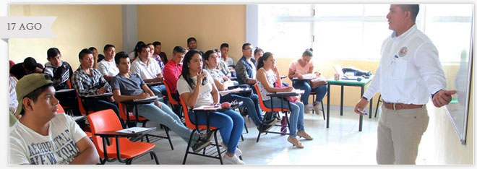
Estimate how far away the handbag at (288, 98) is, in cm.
479.7
